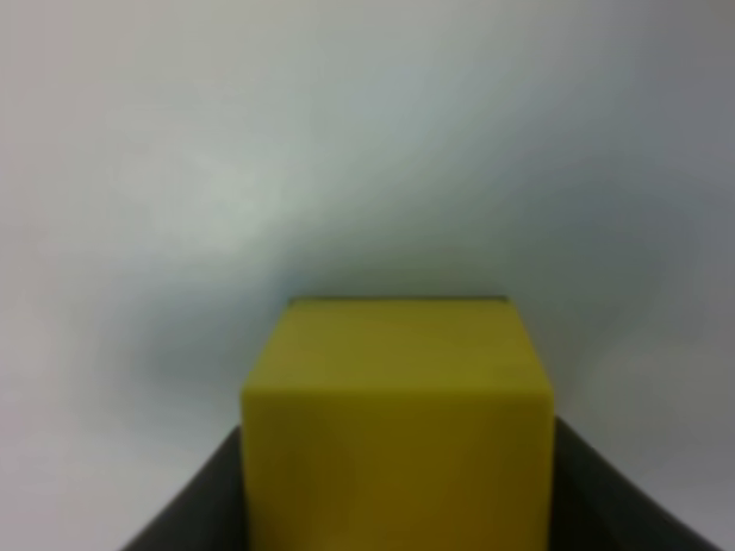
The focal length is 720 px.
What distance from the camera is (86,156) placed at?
119mm

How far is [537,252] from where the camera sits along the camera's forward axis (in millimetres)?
122

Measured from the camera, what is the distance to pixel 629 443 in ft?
0.357

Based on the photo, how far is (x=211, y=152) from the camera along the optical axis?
0.387ft

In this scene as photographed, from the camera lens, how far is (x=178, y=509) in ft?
0.329

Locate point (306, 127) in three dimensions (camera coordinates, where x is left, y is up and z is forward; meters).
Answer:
(0.010, 0.024, 0.116)

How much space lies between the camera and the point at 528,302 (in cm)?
12.4

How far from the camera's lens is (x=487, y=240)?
121 millimetres

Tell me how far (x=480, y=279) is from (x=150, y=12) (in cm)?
6.8

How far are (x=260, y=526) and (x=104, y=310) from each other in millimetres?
48

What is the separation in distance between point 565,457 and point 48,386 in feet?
0.293

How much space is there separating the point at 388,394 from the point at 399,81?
0.161 feet

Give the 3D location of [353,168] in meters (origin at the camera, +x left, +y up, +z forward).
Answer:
(0.002, 0.017, 0.118)

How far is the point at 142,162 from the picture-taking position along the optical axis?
4.67 inches

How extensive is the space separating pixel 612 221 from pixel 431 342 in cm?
3.6

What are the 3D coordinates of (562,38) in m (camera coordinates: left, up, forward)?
(-0.030, 0.036, 0.112)

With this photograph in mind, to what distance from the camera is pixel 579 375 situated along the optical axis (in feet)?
0.420
